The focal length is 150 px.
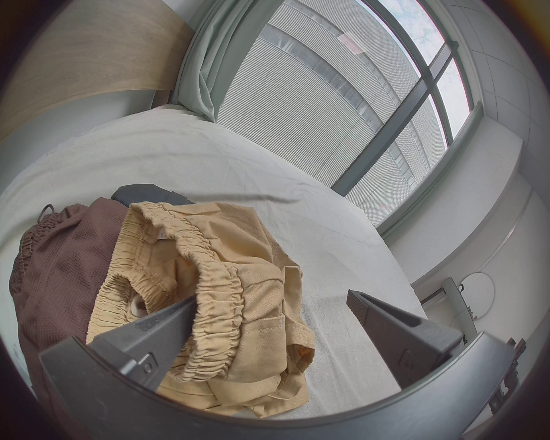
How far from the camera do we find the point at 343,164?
4.241 feet

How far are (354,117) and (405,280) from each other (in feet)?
4.361

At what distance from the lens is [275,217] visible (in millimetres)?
416

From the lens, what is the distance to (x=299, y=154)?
114.5 cm

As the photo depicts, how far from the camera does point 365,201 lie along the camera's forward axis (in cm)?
151.8

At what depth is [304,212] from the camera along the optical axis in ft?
1.834

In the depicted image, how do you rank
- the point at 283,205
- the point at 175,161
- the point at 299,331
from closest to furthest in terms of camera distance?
1. the point at 299,331
2. the point at 175,161
3. the point at 283,205

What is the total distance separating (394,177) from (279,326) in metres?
1.920

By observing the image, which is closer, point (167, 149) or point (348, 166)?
point (167, 149)

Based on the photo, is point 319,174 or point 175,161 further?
point 319,174

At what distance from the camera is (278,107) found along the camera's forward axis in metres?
0.868

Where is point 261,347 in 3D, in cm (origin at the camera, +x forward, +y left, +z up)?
(7.4, 0.8, -7.9)

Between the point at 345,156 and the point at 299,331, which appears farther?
the point at 345,156

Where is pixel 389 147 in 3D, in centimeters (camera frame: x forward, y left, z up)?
(110.8, -109.2, 69.3)

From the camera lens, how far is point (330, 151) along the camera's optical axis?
117.2 cm

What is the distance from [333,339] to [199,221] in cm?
32.2

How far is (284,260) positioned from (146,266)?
0.189m

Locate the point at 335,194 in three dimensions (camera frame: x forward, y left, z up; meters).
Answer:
(1.225, -0.530, 0.231)

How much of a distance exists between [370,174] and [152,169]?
1633 mm

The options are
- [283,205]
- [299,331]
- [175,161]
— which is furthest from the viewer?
[283,205]

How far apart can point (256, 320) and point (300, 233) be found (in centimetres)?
36.6

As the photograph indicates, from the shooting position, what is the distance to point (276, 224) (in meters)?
0.398

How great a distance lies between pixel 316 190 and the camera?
901 mm
